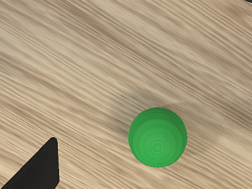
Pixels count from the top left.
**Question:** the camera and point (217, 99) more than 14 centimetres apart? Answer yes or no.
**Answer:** yes

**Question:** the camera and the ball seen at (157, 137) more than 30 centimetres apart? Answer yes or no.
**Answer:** no

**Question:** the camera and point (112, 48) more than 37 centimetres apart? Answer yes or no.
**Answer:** no

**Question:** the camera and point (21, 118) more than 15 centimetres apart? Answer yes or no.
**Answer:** yes

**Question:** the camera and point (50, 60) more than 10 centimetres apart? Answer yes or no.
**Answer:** yes

